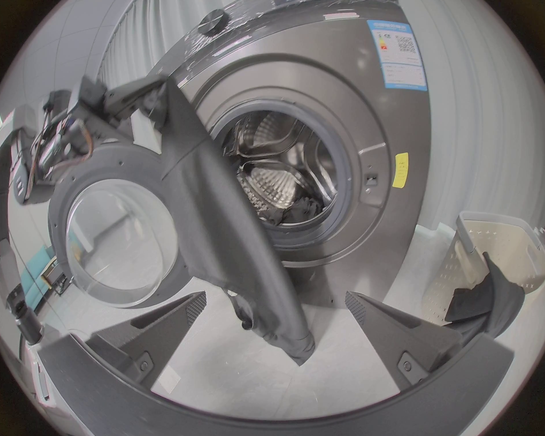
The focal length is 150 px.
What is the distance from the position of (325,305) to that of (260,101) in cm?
60.6

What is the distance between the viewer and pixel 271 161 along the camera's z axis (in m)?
0.567

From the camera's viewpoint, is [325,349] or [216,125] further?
[325,349]

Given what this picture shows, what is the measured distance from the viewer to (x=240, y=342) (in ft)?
1.428

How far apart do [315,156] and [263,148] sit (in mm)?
199

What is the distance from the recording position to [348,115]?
0.177 meters

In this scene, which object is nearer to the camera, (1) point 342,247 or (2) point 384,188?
(2) point 384,188

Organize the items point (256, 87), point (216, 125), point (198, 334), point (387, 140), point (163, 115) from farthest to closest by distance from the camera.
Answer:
point (198, 334) → point (216, 125) → point (256, 87) → point (387, 140) → point (163, 115)

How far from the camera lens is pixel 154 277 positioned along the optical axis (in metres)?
0.337

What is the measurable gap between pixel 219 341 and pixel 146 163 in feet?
2.036

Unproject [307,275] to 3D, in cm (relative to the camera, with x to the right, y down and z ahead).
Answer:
(10.0, 16.4, 40.2)

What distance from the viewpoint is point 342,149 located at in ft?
0.679

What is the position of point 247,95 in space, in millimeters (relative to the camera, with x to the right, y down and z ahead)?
(-43, -210, 210)

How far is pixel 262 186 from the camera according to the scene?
65.2 centimetres

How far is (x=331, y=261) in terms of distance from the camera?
1.108ft

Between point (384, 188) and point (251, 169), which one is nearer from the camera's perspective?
point (384, 188)

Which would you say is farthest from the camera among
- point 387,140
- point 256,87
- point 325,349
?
point 325,349

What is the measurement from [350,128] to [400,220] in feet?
0.617

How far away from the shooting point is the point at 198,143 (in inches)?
5.48

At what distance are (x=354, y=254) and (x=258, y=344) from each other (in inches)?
17.39

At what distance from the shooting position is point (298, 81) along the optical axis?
17.2cm

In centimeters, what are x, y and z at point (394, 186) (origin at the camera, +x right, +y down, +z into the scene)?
(19.9, -5.1, 19.9)

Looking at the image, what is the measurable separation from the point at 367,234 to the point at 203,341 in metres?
0.664
